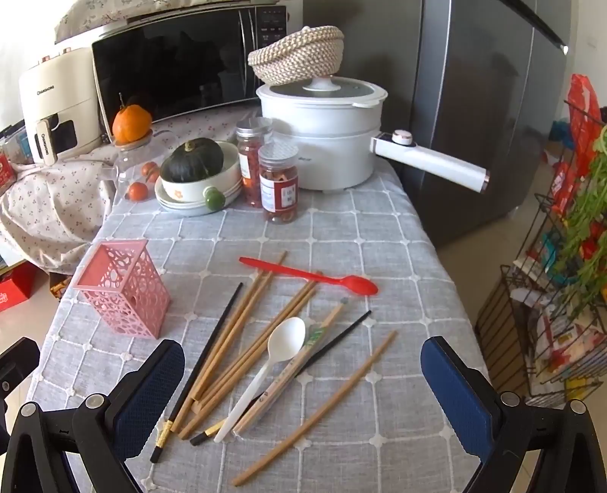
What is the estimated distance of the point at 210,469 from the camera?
0.629 feet

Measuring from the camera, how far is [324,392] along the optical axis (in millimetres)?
257

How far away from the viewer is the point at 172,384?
9.1 cm

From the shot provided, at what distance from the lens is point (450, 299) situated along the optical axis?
335 millimetres

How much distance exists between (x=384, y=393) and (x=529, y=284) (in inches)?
16.00

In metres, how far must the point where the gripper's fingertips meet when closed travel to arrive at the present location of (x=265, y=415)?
0.167

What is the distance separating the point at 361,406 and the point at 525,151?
1119 mm

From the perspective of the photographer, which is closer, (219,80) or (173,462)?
(173,462)

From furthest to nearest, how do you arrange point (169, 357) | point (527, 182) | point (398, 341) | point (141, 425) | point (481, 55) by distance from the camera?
point (527, 182) > point (481, 55) > point (398, 341) > point (169, 357) > point (141, 425)

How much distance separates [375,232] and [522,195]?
116.3cm

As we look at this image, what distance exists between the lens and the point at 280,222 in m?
0.446

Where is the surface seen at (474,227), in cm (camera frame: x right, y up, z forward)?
(64.7, 10.4, 92.0)

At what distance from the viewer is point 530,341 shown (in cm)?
37.4

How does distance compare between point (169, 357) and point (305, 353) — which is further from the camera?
point (305, 353)

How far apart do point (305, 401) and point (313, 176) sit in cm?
36.0

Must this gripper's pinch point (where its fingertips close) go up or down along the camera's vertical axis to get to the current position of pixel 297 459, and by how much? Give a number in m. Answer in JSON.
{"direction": "down", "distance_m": 0.150}

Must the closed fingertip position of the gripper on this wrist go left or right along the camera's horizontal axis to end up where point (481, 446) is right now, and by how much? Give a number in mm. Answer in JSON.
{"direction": "right", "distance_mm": 50}

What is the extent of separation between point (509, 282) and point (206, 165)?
0.648 meters

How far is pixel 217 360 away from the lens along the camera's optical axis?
0.273 m

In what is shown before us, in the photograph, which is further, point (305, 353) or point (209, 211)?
point (209, 211)

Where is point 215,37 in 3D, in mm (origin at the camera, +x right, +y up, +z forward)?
(-199, 484, 455)

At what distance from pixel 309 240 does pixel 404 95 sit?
0.409 meters

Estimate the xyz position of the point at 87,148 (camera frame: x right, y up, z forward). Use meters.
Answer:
(-0.556, 0.272, 0.511)

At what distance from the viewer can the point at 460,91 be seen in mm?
448

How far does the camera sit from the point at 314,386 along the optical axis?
26.2cm

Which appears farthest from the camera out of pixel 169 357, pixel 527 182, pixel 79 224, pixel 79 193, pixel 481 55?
pixel 527 182

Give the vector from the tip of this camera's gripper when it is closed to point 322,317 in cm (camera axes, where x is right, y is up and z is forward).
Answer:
(2.0, -3.8, 19.6)
